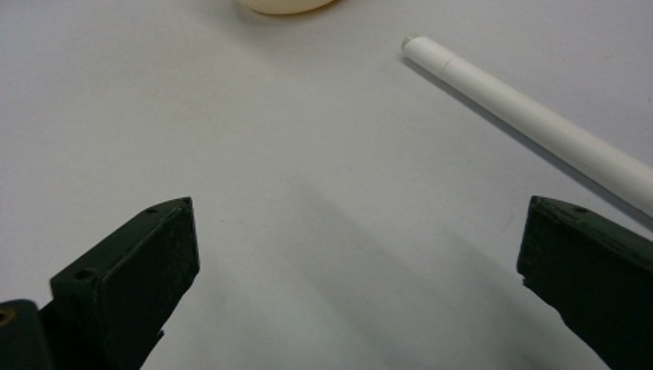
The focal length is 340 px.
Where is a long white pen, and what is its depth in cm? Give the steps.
Position in the image: (606, 165)
Edge pixels: (524, 135), (542, 106)
Size in the image = sqrt((542 - 524)^2 + (135 - 106)^2) = 34 px
Actual size ≈ 1.3 cm
Distance = focal length * actual size / size in the image = 340 * 1.3 / 34 = 13.0 cm
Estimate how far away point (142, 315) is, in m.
0.067
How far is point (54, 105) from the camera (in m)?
0.210
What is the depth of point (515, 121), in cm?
13.9
